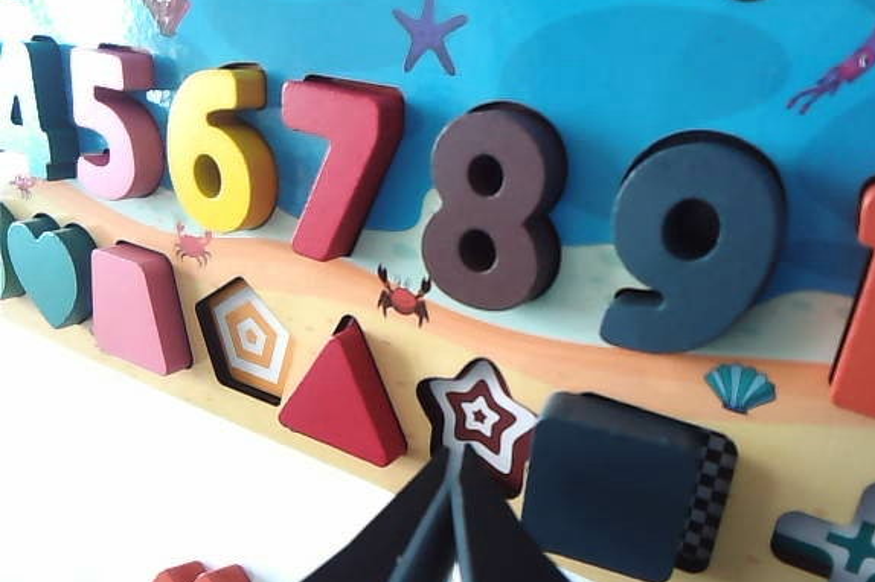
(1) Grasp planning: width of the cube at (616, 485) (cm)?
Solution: 4.4 centimeters
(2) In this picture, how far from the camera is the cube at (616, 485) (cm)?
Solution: 13.9 centimeters
